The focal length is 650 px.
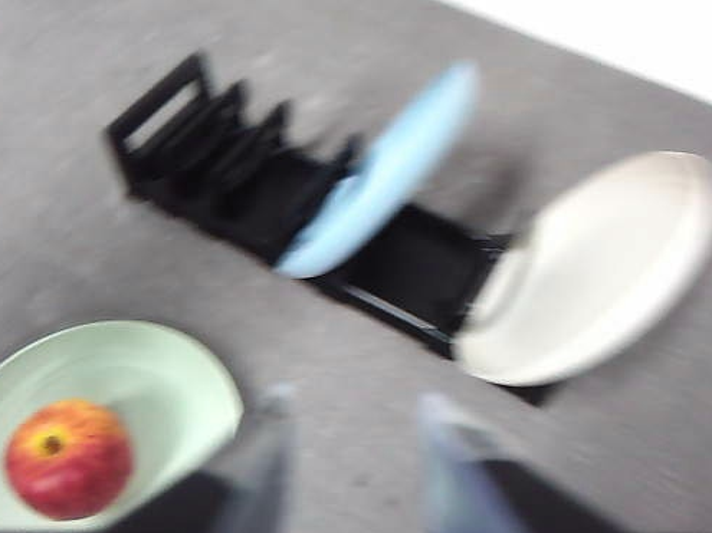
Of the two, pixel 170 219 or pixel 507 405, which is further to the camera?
pixel 170 219

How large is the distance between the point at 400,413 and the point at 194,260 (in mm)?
215

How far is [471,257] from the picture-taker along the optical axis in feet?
1.800

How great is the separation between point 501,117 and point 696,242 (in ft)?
1.092

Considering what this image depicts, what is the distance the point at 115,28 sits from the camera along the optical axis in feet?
2.328

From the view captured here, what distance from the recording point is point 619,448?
468 millimetres

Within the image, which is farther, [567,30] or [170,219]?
[567,30]

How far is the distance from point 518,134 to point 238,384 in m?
0.368

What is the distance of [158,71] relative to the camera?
674 millimetres

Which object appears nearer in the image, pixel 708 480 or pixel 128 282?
pixel 708 480

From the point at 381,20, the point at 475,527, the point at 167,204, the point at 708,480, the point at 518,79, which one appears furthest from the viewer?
the point at 381,20

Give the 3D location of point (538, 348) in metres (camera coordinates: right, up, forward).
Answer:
(0.113, -0.051, 0.400)

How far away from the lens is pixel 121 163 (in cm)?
54.1

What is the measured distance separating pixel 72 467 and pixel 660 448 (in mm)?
398

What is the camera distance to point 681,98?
0.678m

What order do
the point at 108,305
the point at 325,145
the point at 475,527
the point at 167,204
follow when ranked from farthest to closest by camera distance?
the point at 325,145 > the point at 167,204 > the point at 108,305 > the point at 475,527

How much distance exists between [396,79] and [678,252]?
15.85 inches

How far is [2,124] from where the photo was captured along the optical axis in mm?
625

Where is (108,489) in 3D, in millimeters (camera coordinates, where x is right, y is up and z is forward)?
(-152, -137, 397)

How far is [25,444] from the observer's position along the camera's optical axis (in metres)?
0.386

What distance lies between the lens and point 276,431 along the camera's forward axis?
4.30 inches

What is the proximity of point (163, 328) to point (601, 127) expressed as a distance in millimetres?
463

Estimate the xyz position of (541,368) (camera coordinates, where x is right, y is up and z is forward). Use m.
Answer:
(0.111, -0.061, 0.385)
